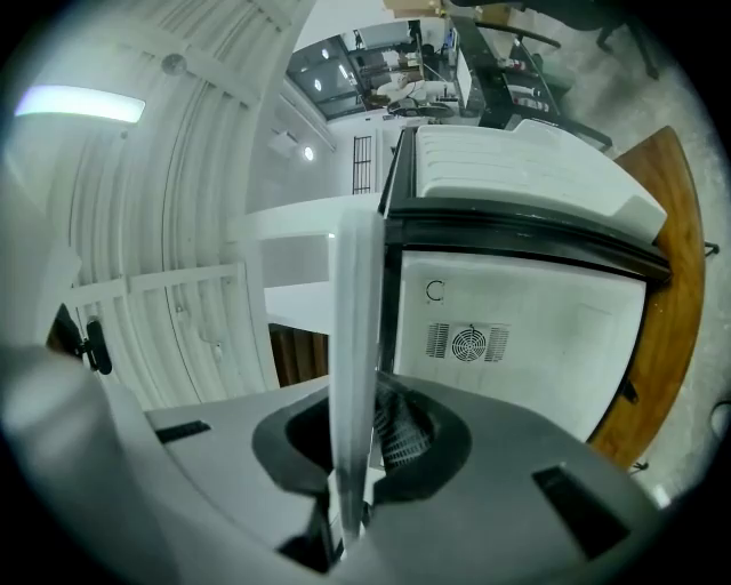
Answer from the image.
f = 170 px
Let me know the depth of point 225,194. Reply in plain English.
About 131.0 centimeters from the camera.
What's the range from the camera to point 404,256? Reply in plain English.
That's 18.8 centimeters.
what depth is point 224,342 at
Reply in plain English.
146.0 centimeters from the camera.
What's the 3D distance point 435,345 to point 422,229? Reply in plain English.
Approximately 33.2 centimeters.
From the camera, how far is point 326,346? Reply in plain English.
I'd say 246.5 centimeters.
